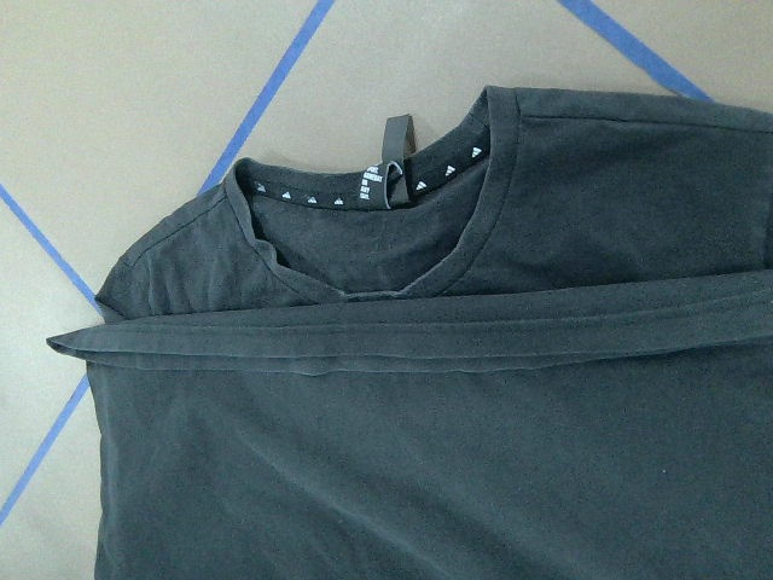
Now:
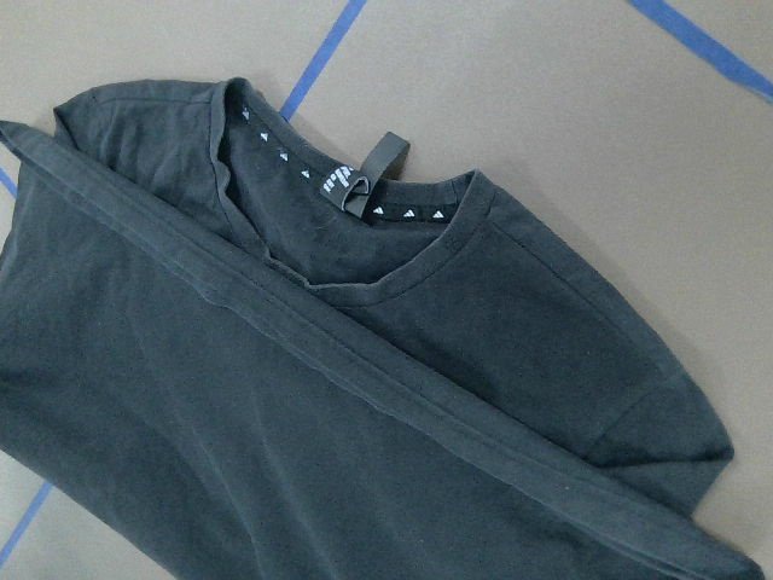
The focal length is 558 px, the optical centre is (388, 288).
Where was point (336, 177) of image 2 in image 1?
moved
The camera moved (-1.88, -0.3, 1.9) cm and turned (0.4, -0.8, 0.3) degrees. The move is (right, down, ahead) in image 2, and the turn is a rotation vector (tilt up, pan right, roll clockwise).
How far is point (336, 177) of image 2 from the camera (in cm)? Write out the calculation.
Match in image 1: it moved, so can't triangulate
Depth: about 35.0 cm
